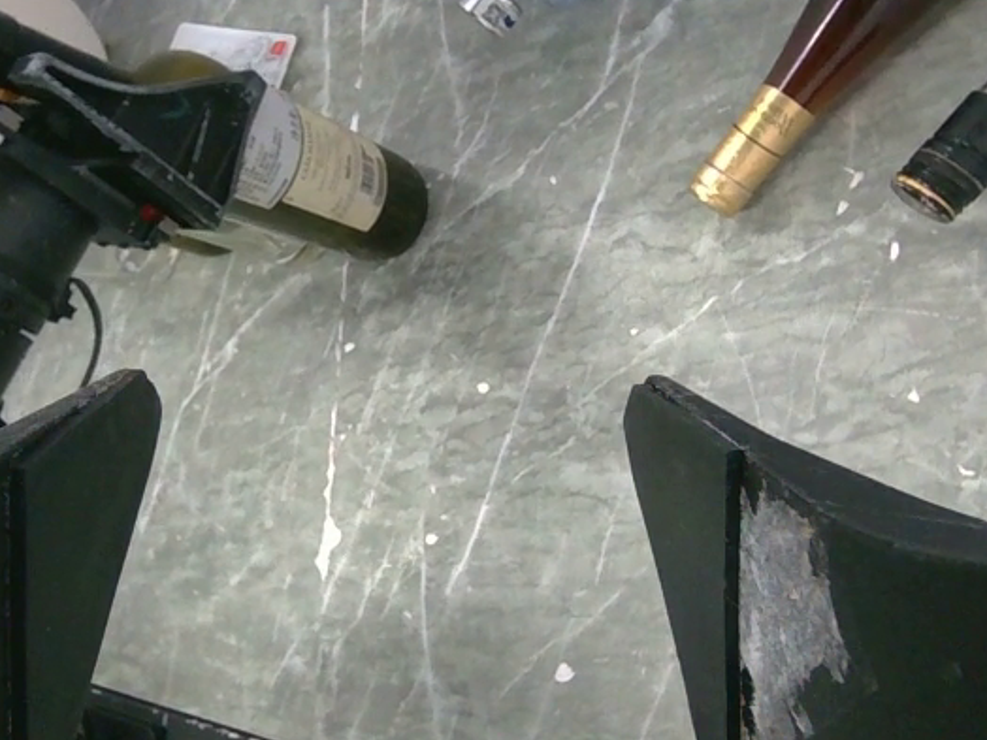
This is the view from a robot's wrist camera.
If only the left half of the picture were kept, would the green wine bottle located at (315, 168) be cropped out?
No.
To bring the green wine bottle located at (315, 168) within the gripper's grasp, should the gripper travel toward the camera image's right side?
No.
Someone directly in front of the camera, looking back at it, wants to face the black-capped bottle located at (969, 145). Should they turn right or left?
Left.
